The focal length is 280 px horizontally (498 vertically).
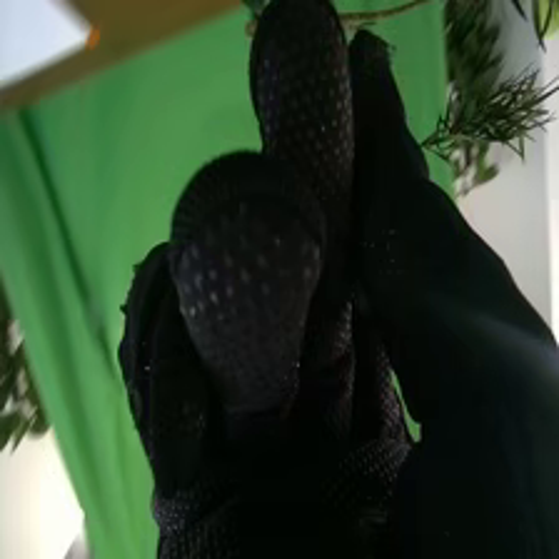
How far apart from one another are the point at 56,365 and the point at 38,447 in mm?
2309

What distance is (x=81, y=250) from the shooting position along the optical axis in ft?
3.904

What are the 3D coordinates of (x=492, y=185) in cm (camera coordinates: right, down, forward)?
(194.3, -47.7, 257.8)

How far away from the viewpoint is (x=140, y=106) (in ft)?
3.779

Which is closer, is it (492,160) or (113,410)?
(113,410)

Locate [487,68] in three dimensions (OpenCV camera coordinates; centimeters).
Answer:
(175.4, -100.4, 238.4)

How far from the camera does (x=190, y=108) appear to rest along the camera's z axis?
1172mm

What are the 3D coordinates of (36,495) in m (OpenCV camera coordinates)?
(-2.407, 1.198, 2.741)

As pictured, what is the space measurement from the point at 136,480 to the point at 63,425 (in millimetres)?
339

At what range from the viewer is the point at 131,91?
1.142 metres

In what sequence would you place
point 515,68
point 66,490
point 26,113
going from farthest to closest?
1. point 66,490
2. point 515,68
3. point 26,113

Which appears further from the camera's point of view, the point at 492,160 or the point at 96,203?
the point at 492,160

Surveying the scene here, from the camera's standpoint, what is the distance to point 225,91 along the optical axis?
1183 mm

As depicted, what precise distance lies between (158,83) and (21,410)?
250.2cm

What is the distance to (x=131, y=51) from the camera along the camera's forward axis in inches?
14.01

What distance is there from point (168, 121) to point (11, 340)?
2406mm

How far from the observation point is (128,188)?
46.58 inches

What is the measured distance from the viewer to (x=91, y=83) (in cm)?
112.8

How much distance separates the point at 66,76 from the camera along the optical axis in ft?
1.114

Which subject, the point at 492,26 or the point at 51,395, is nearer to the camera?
the point at 51,395

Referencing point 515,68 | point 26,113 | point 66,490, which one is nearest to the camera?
point 26,113

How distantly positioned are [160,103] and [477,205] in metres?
2.867

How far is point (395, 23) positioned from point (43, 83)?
121.1 centimetres
